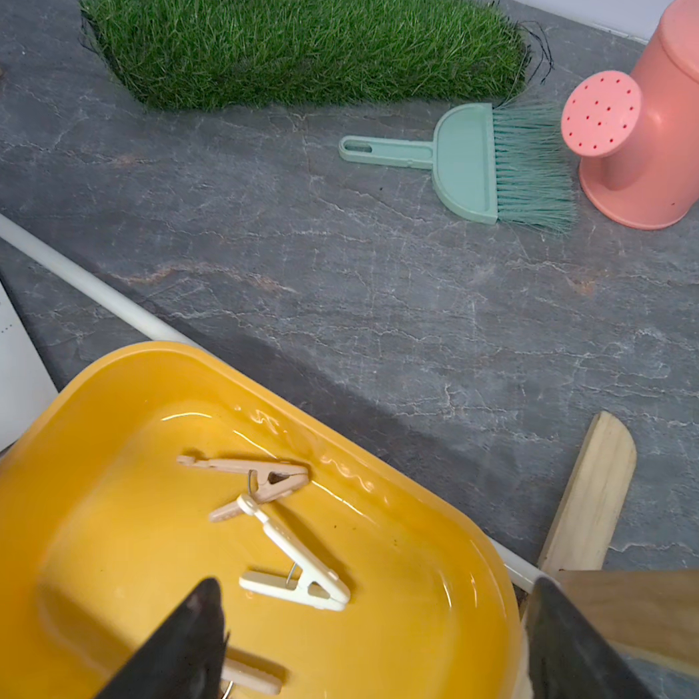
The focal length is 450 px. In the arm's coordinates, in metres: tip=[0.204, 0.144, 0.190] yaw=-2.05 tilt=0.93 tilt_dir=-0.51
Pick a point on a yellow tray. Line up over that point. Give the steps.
Yellow tray: pixel (81, 542)
Where the gripper would land: (360, 600)
Error right in the picture ≈ -0.160 m
Error up in the picture ≈ 0.025 m
Picture right, in the arm's axes = (cos(yaw), sin(yaw)) = (cos(-2.05), sin(-2.05)) = (-0.461, -0.887)
Picture up, in the arm's axes = (-sin(yaw), cos(yaw)) = (0.887, -0.461)
Move = error right * picture right + error up * picture up = -0.160 * (-0.461, -0.887) + 0.025 * (0.887, -0.461) = (0.096, 0.130) m
Target = tip + move = (0.204, 0.144) + (0.096, 0.130) = (0.300, 0.274) m
Length of the move = sqrt(0.096^2 + 0.130^2) = 0.162 m
Lined up to begin with (within 0.02 m)? 0.162 >= 0.02, so no
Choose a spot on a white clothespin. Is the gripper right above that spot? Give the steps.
White clothespin: pixel (317, 589)
Where the gripper would land: (360, 600)
Error right in the picture ≈ -0.024 m
Error up in the picture ≈ 0.005 m
Picture right, in the arm's axes = (cos(yaw), sin(yaw)) = (cos(-2.05), sin(-2.05)) = (-0.461, -0.887)
Picture up, in the arm's axes = (-sin(yaw), cos(yaw)) = (0.887, -0.461)
Move = error right * picture right + error up * picture up = -0.024 * (-0.461, -0.887) + 0.005 * (0.887, -0.461) = (0.015, 0.019) m
Target = tip + move = (0.204, 0.144) + (0.015, 0.019) = (0.219, 0.163) m
Length of the move = sqrt(0.015^2 + 0.019^2) = 0.024 m
Lined up (within 0.02 m)? 0.024 >= 0.02, so no
